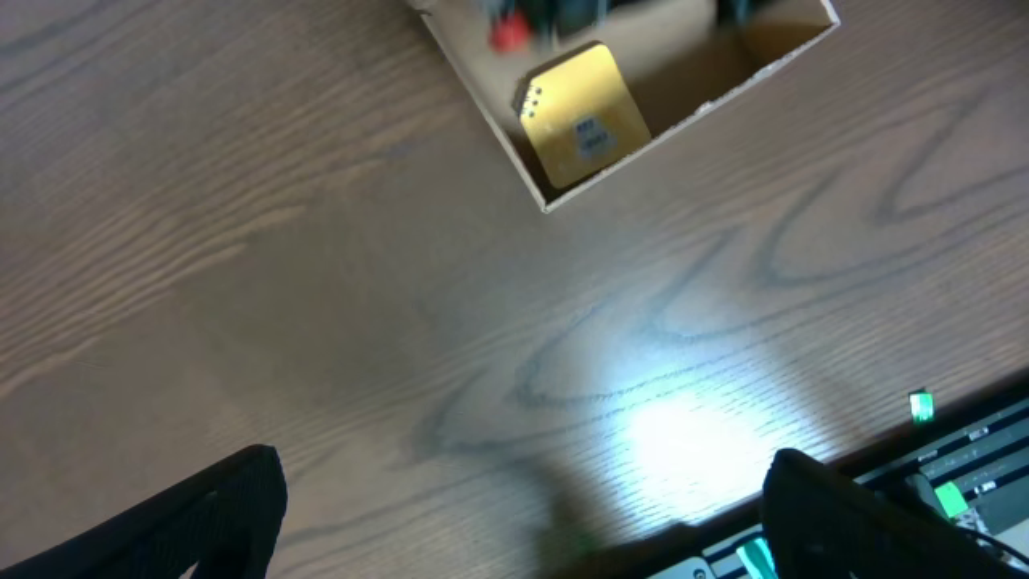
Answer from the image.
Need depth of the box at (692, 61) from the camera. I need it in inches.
15.0

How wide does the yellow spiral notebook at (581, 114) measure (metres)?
0.080

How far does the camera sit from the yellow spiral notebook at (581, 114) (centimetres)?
38.2

